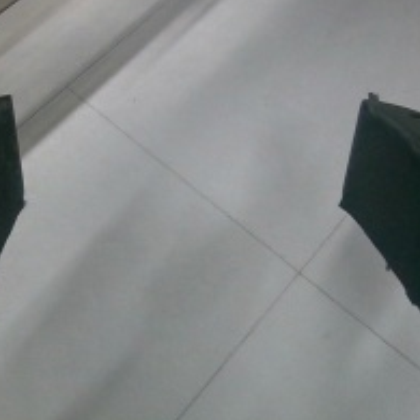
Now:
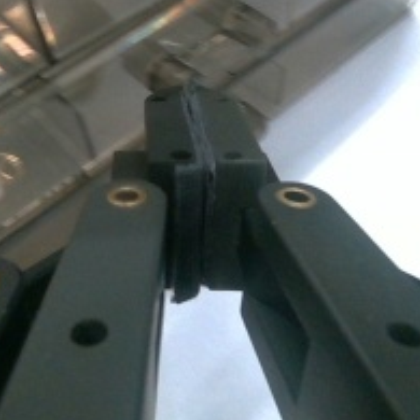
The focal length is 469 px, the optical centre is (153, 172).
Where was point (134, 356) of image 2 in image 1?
on the gripper
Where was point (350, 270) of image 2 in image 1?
on the gripper
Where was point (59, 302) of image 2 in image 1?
on the gripper
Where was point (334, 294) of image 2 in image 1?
on the gripper
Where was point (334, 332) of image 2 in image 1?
on the gripper
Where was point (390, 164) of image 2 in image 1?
out of view
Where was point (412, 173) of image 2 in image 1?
out of view
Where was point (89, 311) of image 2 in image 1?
on the gripper
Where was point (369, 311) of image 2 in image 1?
on the gripper
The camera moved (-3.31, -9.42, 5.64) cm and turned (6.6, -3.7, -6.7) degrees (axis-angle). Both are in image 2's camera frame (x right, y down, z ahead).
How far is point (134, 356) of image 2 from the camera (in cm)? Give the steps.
In image 1: it moves with the camera, so can't triangulate
Estimated depth ≈ 5.0 cm
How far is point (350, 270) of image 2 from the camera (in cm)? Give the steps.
In image 1: it moves with the camera, so can't triangulate
Estimated depth ≈ 6.3 cm
